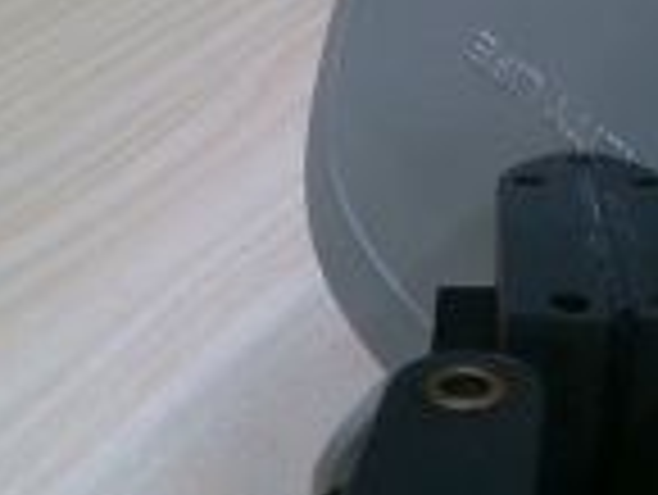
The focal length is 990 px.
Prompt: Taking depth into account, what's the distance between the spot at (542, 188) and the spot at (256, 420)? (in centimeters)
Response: 14.7

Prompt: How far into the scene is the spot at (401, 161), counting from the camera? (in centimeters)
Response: 14.3

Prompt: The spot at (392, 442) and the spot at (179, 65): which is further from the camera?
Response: spot at (179, 65)

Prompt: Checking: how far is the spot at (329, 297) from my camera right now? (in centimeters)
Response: 25.8

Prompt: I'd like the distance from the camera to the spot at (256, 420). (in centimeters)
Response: 24.0

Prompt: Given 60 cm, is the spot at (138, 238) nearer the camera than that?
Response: yes

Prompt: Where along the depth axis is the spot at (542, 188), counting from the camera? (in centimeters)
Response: 10.7

